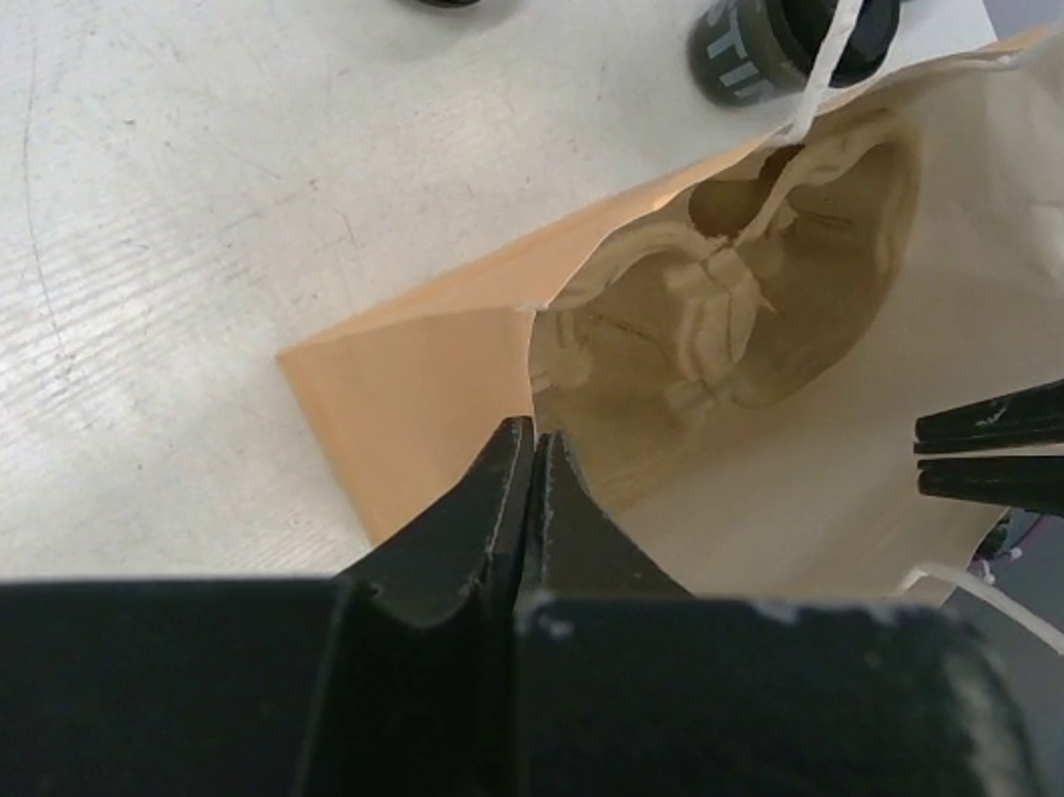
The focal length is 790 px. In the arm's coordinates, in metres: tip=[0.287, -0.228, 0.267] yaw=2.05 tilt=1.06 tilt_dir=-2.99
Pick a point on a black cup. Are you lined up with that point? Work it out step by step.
Black cup: pixel (755, 43)
Going straight down, the gripper lands at: (293, 429)
Offset right in the picture ≈ 0.222 m
Offset up in the picture ≈ 0.209 m
Picture right, in the arm's axes = (cos(yaw), sin(yaw)) = (cos(2.05), sin(2.05)) = (-0.461, 0.887)
Picture up, in the arm's axes = (-sin(yaw), cos(yaw)) = (-0.887, -0.461)
Move = offset right × picture right + offset up × picture up = 0.222 × (-0.461, 0.887) + 0.209 × (-0.887, -0.461) = (-0.288, 0.101) m
New position = tip + move = (0.287, -0.228) + (-0.288, 0.101) = (-0.001, -0.127) m
Distance to move = √((-0.288)² + 0.101²) = 0.305 m
Lined up (within 0.02 m)? 0.305 ≥ 0.02, so no
